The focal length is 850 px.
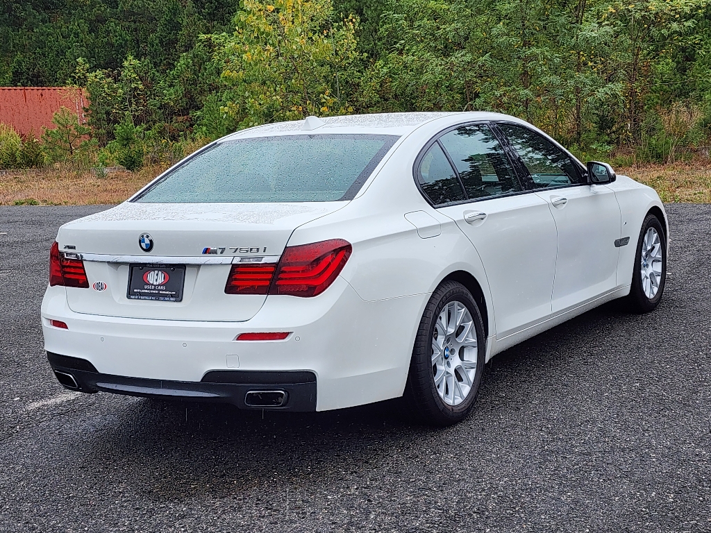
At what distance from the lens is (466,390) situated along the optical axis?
4230 millimetres

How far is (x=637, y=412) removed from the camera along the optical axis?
4.25 m

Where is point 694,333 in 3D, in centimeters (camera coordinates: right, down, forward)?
(229, 45, 571)

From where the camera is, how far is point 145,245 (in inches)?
142

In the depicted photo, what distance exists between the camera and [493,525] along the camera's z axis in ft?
10.1

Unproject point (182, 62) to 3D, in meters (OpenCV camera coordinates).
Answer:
(-7.34, -8.70, 35.97)

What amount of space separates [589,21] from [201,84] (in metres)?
21.0

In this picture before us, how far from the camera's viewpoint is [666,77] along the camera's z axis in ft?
72.9

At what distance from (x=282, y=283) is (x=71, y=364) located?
3.64ft

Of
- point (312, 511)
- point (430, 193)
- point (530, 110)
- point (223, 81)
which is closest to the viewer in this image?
point (312, 511)

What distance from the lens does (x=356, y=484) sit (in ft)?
11.5

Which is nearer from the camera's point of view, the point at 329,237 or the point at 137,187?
the point at 329,237

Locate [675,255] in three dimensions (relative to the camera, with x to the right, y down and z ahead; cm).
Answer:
(337, -12, 890)

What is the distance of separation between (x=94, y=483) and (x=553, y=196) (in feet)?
10.1

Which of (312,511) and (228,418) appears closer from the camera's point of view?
(312,511)

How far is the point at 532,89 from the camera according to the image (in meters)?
19.2

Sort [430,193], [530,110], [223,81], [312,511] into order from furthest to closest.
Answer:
[223,81] → [530,110] → [430,193] → [312,511]

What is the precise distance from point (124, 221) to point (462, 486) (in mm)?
1856

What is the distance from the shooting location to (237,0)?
39.7 m

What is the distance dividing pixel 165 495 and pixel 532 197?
2.71 meters

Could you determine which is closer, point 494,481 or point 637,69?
point 494,481

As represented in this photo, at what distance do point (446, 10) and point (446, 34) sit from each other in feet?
2.91

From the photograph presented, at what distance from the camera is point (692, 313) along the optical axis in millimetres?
6270
